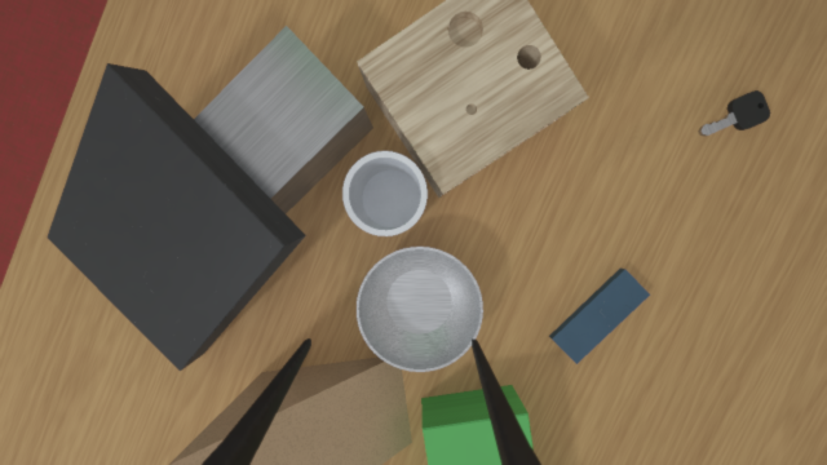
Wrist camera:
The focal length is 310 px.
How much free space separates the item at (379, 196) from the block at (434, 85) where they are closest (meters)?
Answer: 0.005 metres
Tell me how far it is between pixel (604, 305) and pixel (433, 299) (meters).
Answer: 0.121 metres
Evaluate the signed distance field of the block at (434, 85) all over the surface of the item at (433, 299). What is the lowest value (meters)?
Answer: 0.034 metres
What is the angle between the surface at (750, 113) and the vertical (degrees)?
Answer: 90 degrees
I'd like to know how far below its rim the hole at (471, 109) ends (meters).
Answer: 0.004 metres
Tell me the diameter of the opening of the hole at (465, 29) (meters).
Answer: 0.021 metres
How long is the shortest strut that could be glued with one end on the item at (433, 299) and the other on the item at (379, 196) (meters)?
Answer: 0.011 metres
